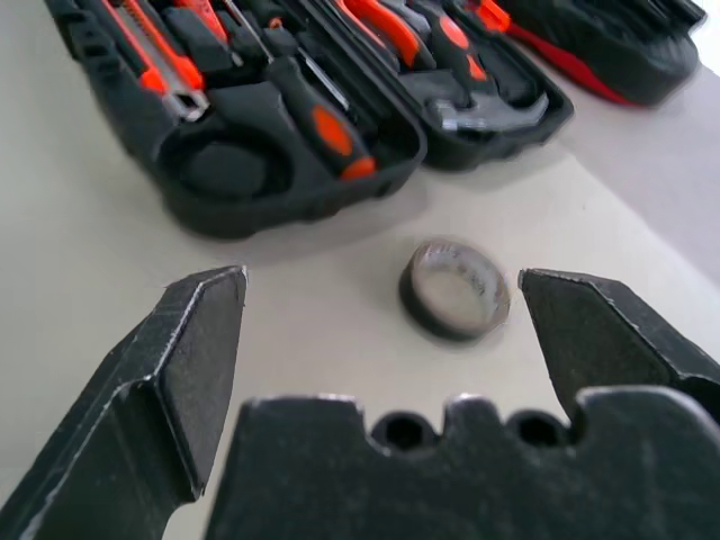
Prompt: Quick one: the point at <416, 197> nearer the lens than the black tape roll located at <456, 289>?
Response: No

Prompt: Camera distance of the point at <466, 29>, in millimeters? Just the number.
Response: 330

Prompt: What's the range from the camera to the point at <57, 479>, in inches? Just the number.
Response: 2.0

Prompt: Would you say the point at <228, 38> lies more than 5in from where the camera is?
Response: Yes

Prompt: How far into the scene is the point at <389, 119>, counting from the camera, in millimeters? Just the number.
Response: 250

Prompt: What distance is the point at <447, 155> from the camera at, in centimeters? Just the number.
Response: 25.4

